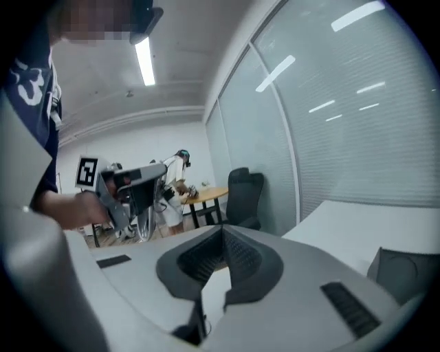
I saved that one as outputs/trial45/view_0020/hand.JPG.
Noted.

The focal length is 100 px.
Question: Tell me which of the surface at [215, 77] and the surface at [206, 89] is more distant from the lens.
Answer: surface at [206, 89]

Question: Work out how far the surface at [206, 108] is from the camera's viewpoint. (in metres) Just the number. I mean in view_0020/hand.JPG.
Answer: 2.35

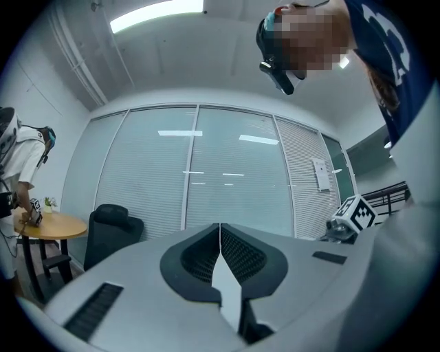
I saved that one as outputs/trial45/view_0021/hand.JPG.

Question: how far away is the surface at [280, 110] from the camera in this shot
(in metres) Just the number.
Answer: 1.45

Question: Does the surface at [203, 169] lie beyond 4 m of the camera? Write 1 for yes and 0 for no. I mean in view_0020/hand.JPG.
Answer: 0

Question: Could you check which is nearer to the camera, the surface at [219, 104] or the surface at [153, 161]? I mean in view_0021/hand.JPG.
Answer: surface at [153, 161]

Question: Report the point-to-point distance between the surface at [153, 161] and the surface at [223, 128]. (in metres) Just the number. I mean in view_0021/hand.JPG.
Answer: 0.85

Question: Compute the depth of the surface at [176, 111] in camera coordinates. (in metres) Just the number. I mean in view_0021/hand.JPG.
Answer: 1.20

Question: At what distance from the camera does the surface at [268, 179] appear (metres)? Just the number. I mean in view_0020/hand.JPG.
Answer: 1.02

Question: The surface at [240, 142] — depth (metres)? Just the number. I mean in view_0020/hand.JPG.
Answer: 1.36

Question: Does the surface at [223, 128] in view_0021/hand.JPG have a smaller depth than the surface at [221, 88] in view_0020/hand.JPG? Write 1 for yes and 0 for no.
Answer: 1

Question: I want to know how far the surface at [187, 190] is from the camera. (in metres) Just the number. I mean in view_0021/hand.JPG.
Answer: 0.89

